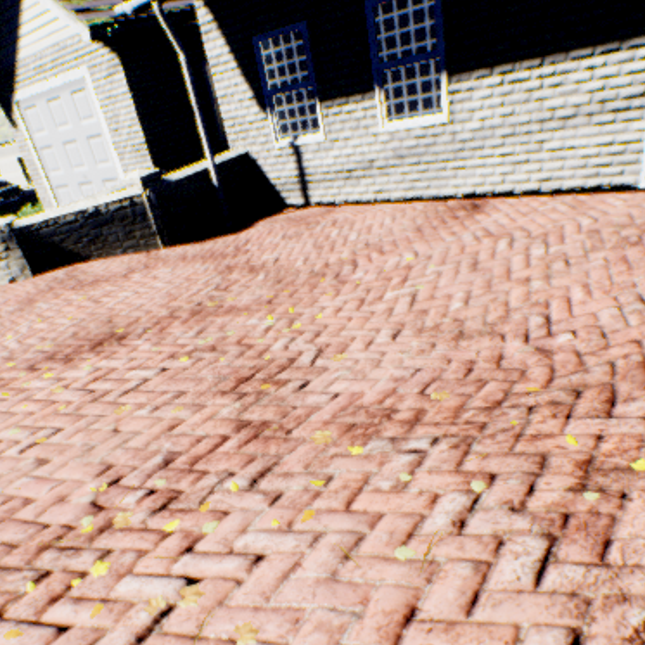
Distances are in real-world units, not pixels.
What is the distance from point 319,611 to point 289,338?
115 inches

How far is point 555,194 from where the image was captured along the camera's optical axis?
787cm

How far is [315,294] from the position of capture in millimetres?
5921

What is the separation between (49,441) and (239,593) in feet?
7.27

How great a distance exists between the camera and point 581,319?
4.50 metres

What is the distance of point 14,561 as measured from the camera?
2728 millimetres

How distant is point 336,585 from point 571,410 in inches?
73.5

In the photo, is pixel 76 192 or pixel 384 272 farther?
pixel 76 192

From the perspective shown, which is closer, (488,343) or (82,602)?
(82,602)

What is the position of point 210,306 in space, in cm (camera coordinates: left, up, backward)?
(124, 15, -602)

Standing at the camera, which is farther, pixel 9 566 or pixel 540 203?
pixel 540 203

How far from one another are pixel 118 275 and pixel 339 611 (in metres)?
6.40

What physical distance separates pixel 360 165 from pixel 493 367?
5.73 m

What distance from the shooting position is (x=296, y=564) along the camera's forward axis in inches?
98.9

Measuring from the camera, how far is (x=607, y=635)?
205 centimetres

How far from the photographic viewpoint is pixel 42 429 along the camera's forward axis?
4.00 m

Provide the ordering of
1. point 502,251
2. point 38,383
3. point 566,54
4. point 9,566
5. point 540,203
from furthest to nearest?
1. point 540,203
2. point 566,54
3. point 502,251
4. point 38,383
5. point 9,566

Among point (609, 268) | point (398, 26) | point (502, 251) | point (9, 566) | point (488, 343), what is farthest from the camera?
point (398, 26)

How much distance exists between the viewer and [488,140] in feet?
25.8

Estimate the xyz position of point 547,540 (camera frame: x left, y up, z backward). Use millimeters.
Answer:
(-1008, -994, -2507)

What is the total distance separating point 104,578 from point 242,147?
8781mm

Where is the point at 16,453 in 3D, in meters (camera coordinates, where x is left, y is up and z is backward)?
(2.23, -0.95, -3.72)

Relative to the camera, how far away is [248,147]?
1013cm
